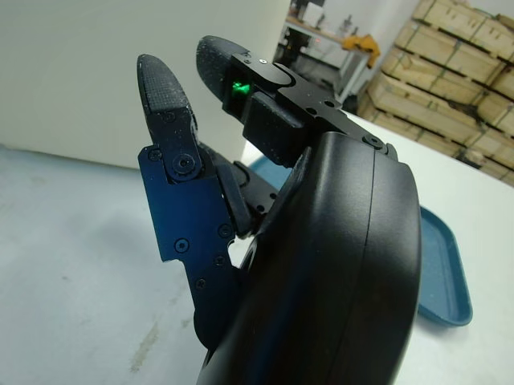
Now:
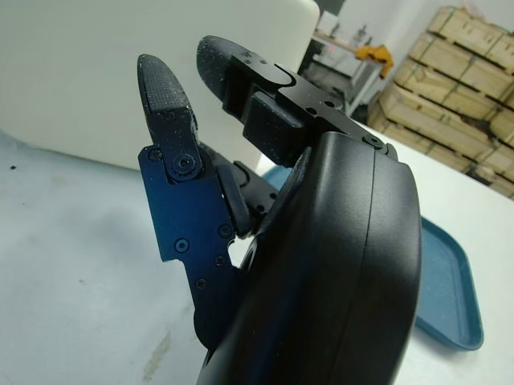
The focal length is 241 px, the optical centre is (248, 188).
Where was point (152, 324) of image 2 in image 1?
[140, 316]
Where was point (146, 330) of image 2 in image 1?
[135, 322]
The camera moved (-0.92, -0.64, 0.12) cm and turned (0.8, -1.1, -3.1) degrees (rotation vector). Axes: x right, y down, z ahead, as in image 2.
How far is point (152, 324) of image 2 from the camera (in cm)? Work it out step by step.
Same point in image 1: (140, 316)
Lens distortion: small
Without the rotation = (140, 316) rotated by (-0.8, 1.1, 3.1) degrees = (138, 313)
Shift in x = 138 - 152 = -14 px
Pixels from centre = 138 - 248 = -110 px
Depth = (focal length × move right - pixels from centre × move ahead) / shift = (241 × (-0.92) - (-110) × 0.12) / (-14) = (-221.72 - (-13.2)) / (-14) = -208.52 / (-14) = 14.9 cm
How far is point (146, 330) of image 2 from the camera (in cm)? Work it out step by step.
Same point in image 1: (135, 322)
Lens distortion: small
Without the rotation = (135, 322) rotated by (-0.8, 1.1, 3.1) degrees = (133, 319)
Shift in x = 133 - 146 = -13 px
Pixels from centre = 133 - 248 = -115 px
Depth = (focal length × move right - pixels from centre × move ahead) / shift = (241 × (-0.92) - (-115) × 0.12) / (-13) = (-221.72 - (-13.8)) / (-13) = -207.92 / (-13) = 16.0 cm
